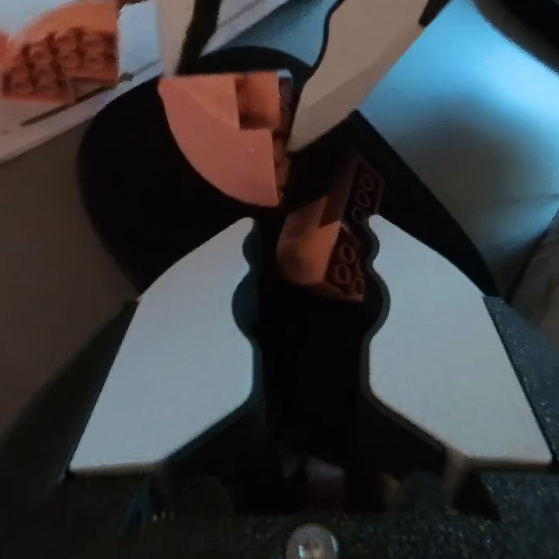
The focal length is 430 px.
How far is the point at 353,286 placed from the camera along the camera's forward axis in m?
0.134

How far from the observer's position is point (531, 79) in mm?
272

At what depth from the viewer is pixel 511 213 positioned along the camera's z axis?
0.231 meters

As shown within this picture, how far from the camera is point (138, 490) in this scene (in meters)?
0.064

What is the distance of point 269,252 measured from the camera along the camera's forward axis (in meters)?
0.167

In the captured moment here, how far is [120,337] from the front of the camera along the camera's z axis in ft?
0.291

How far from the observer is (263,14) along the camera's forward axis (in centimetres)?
20.6

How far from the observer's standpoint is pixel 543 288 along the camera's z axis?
0.627 ft

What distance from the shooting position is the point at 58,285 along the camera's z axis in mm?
154
